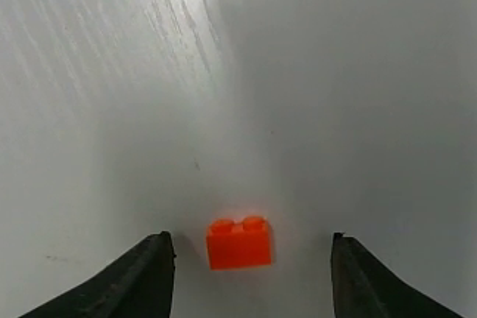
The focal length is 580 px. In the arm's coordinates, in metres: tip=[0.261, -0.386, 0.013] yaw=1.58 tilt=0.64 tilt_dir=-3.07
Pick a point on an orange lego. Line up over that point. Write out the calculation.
Orange lego: pixel (236, 246)
Spot straight below the gripper: (251, 245)
Error right in the image ≈ -0.004 m
Error up in the image ≈ 0.000 m
Image right, in the arm's axes = (cos(yaw), sin(yaw)) = (cos(1.58), sin(1.58)) = (-0.009, 1.000)
Image up, in the arm's axes = (-sin(yaw), cos(yaw)) = (-1.000, -0.009)
Move = error right × image right + error up × image up = -0.004 × (-0.009, 1.000) + 0.000 × (-1.000, -0.009) = (0.000, -0.004) m
New position = tip + move = (0.261, -0.386) + (0.000, -0.004) = (0.261, -0.390) m
Length of the move = √(0.000² + (-0.004)²) = 0.004 m
Lined up to begin with (within 0.02 m)? 0.004 < 0.02, so yes
